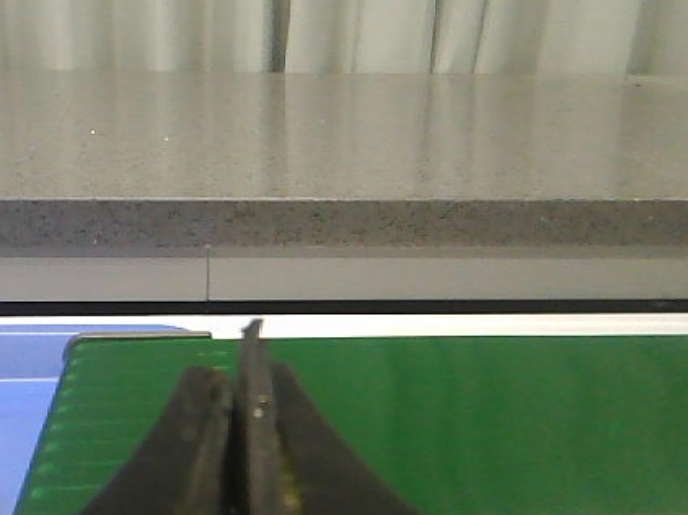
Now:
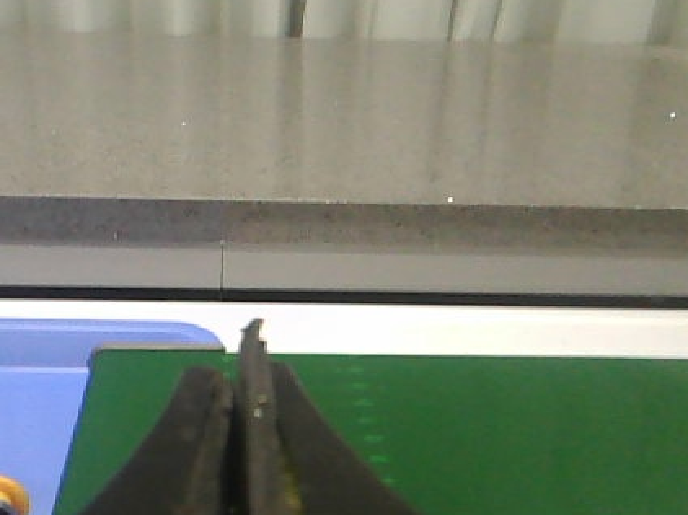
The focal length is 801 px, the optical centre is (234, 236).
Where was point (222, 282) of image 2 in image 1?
[207, 294]
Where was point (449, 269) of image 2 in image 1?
[444, 272]
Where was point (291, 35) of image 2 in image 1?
[273, 70]
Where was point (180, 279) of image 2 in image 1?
[163, 289]
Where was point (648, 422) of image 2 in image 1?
[668, 395]
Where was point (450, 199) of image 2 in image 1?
[443, 196]
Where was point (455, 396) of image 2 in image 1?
[459, 375]
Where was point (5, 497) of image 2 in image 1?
out of view
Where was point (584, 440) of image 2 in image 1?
[602, 413]
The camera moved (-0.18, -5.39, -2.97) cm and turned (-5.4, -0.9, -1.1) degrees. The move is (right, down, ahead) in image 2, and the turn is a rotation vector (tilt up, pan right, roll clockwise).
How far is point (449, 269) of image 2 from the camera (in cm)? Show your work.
In image 1: (444, 272)
Lens distortion: small
With the camera's turn undone = (444, 272) rotated by (5.4, 0.9, 1.1) degrees = (457, 201)
Parallax in y = 201 - 269 = -68 px
Pixels from centre = 201 - 236 = -35 px
Depth = (focal length × move down - pixels from centre × move ahead) / parallax = (801 × (-5.39) - (-35) × (-2.97)) / (-68) = (-4317.39 - 103.95) / (-68) = -4421.34 / (-68) = 65.0 cm
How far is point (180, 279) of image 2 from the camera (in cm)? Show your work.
In image 1: (163, 289)
Lens distortion: small
With the camera's turn undone = (163, 289) rotated by (5.4, 0.9, 1.1) degrees = (176, 212)
Parallax in y = 212 - 279 = -67 px
Pixels from centre = 212 - 236 = -24 px
Depth = (focal length × move down - pixels from centre × move ahead) / parallax = (801 × (-5.39) - (-24) × (-2.97)) / (-67) = (-4317.39 - 71.28) / (-67) = -4388.67 / (-67) = 65.5 cm
